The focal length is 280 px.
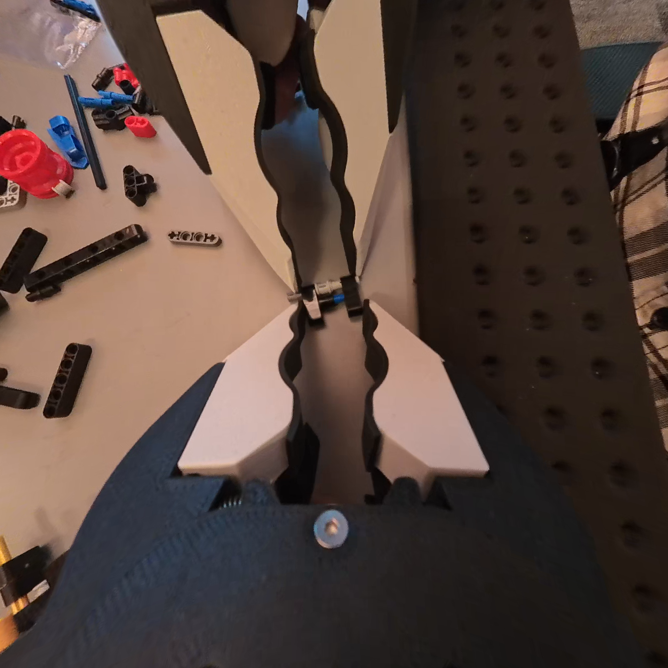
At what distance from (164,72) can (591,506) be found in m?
0.22

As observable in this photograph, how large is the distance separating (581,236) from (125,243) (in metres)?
0.24

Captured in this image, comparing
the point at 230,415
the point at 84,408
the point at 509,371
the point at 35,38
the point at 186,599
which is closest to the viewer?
the point at 186,599

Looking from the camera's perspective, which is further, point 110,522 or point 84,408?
point 84,408

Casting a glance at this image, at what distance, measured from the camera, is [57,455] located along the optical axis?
0.476ft

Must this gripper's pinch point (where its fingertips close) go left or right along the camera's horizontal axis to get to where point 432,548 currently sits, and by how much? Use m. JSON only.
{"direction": "right", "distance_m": 0.016}

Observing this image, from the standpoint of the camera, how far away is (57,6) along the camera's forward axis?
8.11 inches

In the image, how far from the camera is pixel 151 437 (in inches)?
2.72

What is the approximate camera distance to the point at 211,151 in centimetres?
10.1

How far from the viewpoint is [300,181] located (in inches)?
6.78

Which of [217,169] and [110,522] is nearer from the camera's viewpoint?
[110,522]

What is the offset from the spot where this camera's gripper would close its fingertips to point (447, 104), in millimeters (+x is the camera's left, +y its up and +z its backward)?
(-63, 112, -4)

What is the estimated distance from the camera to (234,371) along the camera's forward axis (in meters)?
0.09

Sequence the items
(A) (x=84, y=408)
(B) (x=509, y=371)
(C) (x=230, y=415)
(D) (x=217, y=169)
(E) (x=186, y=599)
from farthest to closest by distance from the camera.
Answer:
(A) (x=84, y=408), (B) (x=509, y=371), (D) (x=217, y=169), (C) (x=230, y=415), (E) (x=186, y=599)

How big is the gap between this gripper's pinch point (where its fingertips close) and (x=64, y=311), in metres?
0.15

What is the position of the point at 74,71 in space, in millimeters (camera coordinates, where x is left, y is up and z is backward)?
(182, 184, -196)

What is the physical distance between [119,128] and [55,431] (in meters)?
0.19

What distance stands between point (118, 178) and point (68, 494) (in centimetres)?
18.3

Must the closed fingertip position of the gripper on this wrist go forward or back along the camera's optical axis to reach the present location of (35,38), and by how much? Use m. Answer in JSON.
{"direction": "forward", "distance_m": 0.052}

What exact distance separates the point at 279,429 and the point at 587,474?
0.13 m

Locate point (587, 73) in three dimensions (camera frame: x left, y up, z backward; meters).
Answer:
(-0.252, 0.259, -0.279)

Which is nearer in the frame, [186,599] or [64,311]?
[186,599]

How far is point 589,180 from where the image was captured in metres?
0.14

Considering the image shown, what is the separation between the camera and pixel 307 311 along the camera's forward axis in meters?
0.15

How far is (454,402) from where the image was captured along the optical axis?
0.258 ft

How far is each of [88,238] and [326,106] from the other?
0.532 feet

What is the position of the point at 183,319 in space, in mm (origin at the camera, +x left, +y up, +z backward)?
(85, 8, -158)
